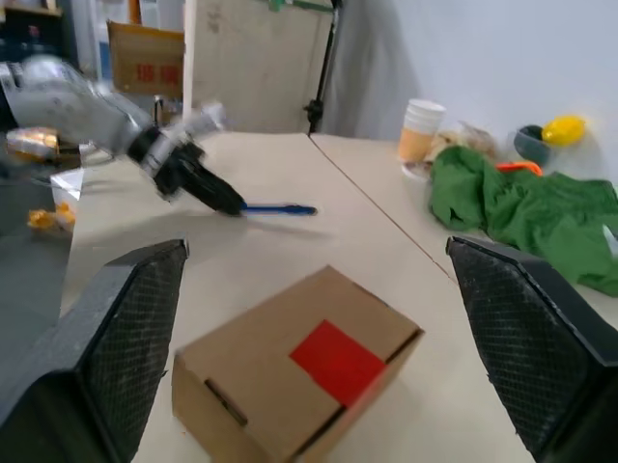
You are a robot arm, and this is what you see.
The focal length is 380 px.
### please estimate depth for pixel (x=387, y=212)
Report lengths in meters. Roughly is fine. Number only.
0.55

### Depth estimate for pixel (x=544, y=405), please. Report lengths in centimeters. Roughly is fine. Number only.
6

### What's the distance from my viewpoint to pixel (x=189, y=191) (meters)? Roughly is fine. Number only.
0.43

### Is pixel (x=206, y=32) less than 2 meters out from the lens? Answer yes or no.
yes

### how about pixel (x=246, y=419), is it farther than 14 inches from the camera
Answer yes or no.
no

